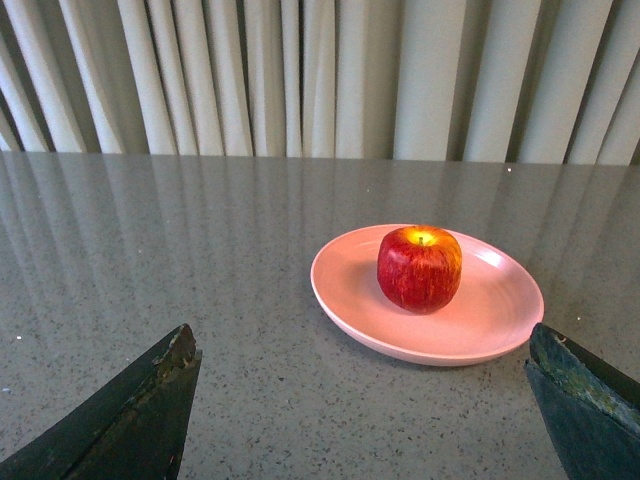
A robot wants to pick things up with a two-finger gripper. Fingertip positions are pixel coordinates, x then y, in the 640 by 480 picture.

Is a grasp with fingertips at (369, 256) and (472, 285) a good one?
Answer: Yes

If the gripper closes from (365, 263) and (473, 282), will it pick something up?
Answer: Yes

